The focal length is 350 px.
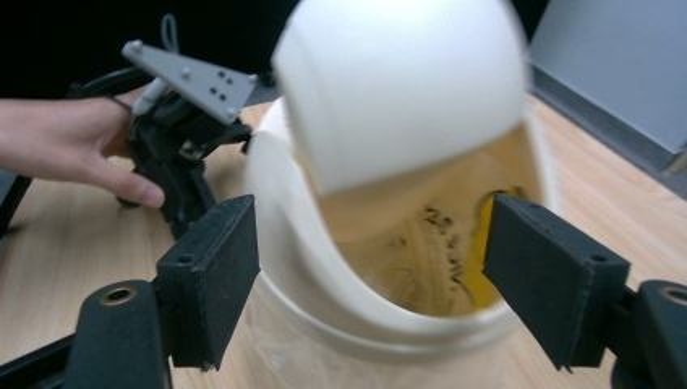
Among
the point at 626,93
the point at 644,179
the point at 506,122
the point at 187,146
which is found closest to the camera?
the point at 506,122

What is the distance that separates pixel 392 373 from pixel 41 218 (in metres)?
0.348

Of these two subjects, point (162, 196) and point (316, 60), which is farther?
point (162, 196)

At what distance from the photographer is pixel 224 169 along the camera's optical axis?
35.7 cm

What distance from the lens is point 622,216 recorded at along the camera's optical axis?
329mm

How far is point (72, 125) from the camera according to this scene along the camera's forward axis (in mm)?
225

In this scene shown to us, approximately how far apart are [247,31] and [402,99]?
4.256 feet

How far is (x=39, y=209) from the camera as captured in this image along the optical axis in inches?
12.71

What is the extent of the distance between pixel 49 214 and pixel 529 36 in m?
1.608

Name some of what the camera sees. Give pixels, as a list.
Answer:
- lid [405,83]

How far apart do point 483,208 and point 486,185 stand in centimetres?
1.5

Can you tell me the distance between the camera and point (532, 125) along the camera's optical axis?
141 mm

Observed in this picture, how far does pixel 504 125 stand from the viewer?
126mm

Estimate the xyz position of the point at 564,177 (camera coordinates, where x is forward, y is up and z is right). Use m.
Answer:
(0.365, 0.019, 0.233)

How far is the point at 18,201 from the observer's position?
0.299 m

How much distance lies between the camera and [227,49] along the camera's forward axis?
49.09 inches

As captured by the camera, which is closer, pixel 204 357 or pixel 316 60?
pixel 204 357

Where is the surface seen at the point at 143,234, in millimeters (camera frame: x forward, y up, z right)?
(306, -34, -174)
